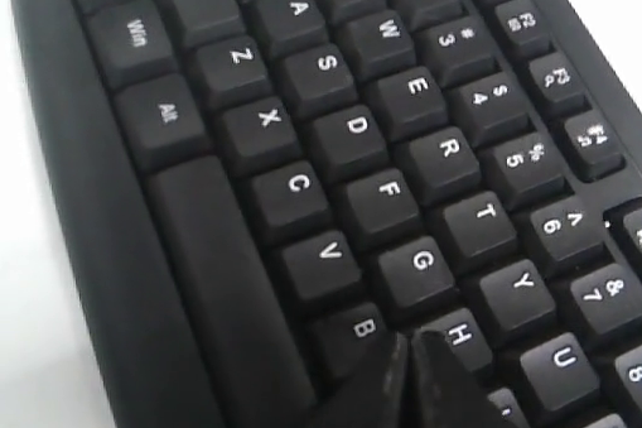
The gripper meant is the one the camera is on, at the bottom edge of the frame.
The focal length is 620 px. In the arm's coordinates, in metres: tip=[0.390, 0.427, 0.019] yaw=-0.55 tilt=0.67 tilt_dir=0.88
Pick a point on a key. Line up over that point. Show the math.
Key: at (268, 398)
Spot straight below the gripper: (402, 411)
Offset right in the picture: about -0.027 m
Offset up in the picture: about 0.002 m
Picture right, in the arm's axes = (cos(yaw), sin(yaw)) = (cos(-0.55), sin(-0.55)) = (0.853, -0.523)
Picture up, in the arm's axes = (-sin(yaw), cos(yaw)) = (0.523, 0.853)
Move = offset right * picture right + offset up * picture up = -0.027 * (0.853, -0.523) + 0.002 * (0.523, 0.853) = (-0.022, 0.016) m
Goal = tip + move = (0.390, 0.427) + (-0.022, 0.016) = (0.368, 0.443) m
Distance to move = sqrt((-0.022)^2 + 0.016^2) = 0.027 m
Lined up to begin with (within 0.02 m)? 0.027 >= 0.02, so no
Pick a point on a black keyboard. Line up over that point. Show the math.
Black keyboard: at (309, 155)
Spot straight below the gripper: (402, 411)
Offset right in the picture: about -0.022 m
Offset up in the picture: about 0.059 m
Picture right, in the arm's axes = (cos(yaw), sin(yaw)) = (cos(-0.55), sin(-0.55)) = (0.853, -0.523)
Picture up, in the arm's axes = (-sin(yaw), cos(yaw)) = (0.523, 0.853)
Move = offset right * picture right + offset up * picture up = -0.022 * (0.853, -0.523) + 0.059 * (0.523, 0.853) = (0.012, 0.062) m
Goal = tip + move = (0.390, 0.427) + (0.012, 0.062) = (0.402, 0.489) m
Distance to move = sqrt(0.012^2 + 0.062^2) = 0.063 m
Lined up to begin with (within 0.02 m)? 0.063 >= 0.02, so no
